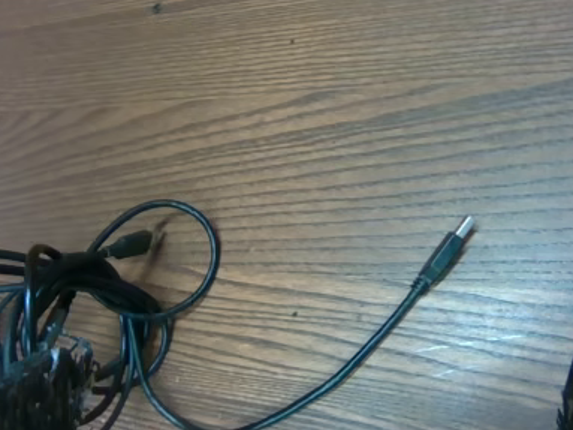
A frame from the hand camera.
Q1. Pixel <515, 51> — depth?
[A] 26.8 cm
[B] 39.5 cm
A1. A

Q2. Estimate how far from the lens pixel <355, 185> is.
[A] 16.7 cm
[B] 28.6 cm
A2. B

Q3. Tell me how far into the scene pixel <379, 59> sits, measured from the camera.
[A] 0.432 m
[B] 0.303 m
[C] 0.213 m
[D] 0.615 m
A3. B

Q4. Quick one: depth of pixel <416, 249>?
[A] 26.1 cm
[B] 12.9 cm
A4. A

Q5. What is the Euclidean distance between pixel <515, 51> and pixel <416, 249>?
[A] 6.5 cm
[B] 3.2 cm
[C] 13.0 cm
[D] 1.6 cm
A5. C

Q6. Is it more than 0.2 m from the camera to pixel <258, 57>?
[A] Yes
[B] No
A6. A

